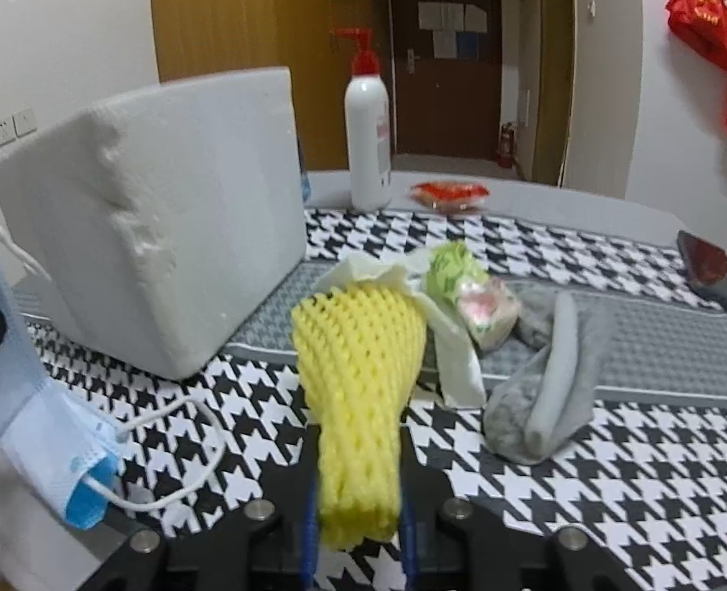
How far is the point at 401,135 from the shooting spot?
12.067ft

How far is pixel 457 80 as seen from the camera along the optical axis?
10.576 feet

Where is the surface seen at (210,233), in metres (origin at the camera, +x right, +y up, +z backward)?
(-0.086, 0.037, -0.203)

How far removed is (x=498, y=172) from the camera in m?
3.231

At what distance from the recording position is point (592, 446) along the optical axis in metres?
0.154

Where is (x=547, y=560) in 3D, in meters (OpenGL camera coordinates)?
(0.039, -0.054, -0.058)

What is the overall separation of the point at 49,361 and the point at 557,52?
2.919m

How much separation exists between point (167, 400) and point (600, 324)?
25.6 cm

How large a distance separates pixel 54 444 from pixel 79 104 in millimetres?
1441

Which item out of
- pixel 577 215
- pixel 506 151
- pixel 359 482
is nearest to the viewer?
pixel 359 482

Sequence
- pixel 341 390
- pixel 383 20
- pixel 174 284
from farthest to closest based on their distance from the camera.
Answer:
pixel 383 20 → pixel 174 284 → pixel 341 390

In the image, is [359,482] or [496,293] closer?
[359,482]

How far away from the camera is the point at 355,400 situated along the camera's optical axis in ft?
0.355

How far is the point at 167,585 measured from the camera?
5.3cm

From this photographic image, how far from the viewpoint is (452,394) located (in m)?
0.184

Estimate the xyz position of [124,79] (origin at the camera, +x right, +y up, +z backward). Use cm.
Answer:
(-93.2, 89.6, -111.9)

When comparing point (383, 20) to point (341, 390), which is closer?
point (341, 390)

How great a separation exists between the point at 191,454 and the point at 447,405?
0.434ft

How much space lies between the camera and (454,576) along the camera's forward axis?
0.060 metres

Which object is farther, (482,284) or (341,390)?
(482,284)

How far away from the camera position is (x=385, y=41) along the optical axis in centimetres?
294.4

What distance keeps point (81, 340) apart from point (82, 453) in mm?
173

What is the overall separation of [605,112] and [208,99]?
1.625 meters
